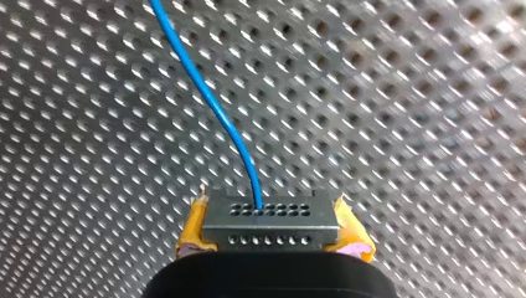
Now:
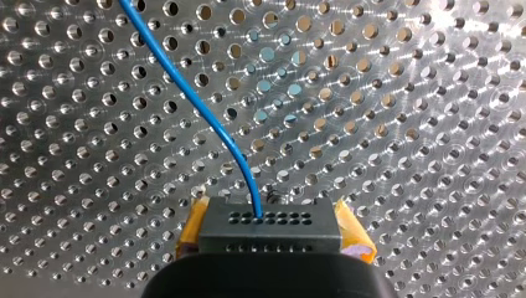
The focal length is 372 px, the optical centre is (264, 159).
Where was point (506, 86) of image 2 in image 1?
out of view
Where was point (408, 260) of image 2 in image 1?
out of view
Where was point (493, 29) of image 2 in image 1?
out of view
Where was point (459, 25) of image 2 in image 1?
out of view
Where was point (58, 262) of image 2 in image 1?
out of view
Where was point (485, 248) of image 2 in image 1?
out of view
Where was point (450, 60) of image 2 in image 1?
out of view
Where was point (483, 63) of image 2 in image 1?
out of view
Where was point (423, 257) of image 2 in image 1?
out of view
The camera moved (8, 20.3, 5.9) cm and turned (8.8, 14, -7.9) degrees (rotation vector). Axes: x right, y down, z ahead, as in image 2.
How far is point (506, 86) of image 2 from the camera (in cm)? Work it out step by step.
Same point in image 1: out of view, so can't triangulate
Estimated depth: about 23.2 cm
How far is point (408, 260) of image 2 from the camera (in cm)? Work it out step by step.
Same point in image 1: out of view, so can't triangulate
Estimated depth: about 28.1 cm
